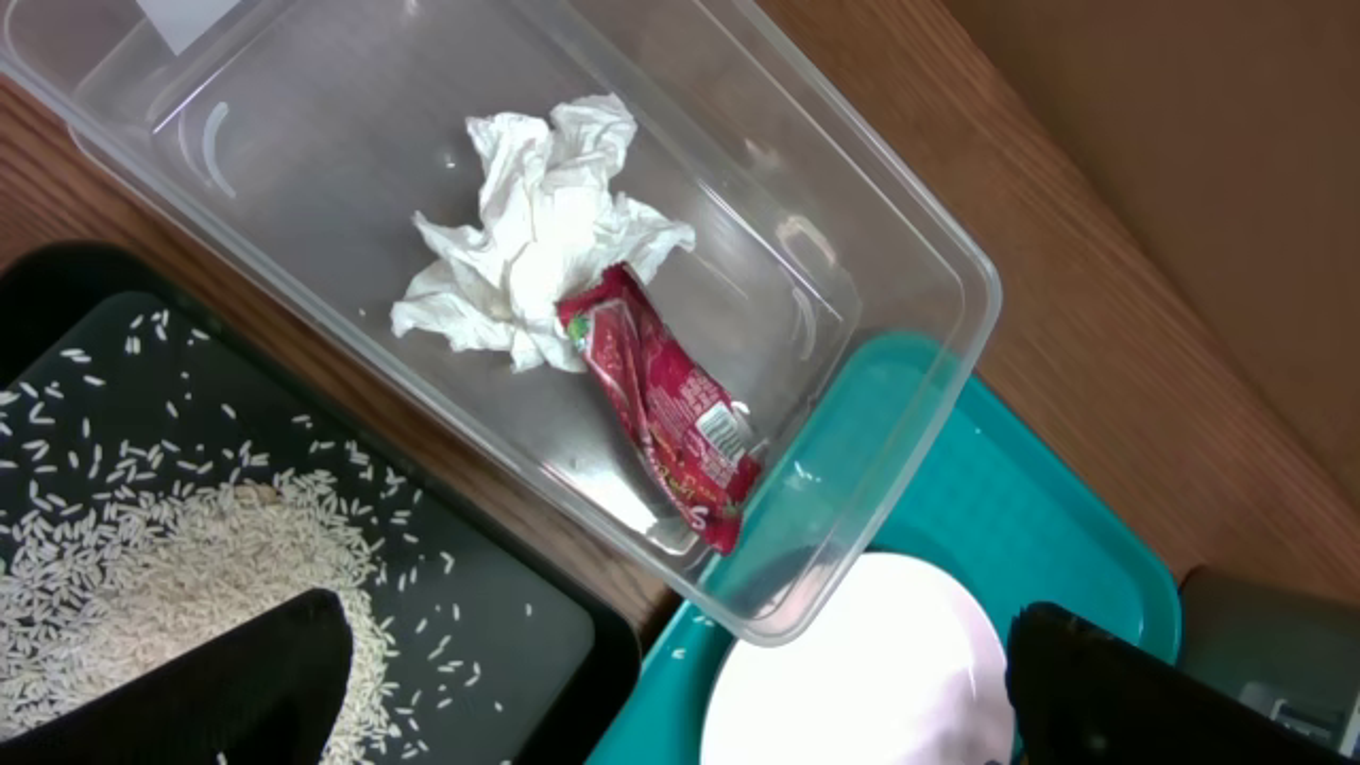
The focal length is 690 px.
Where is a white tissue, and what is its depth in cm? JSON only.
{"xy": [559, 232], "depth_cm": 27.5}
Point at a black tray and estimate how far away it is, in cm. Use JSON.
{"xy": [555, 655], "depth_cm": 31.6}
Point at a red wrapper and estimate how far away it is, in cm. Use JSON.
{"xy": [672, 404], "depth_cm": 31.0}
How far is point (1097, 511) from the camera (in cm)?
42.8
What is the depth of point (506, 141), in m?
0.282
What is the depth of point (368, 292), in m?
0.295
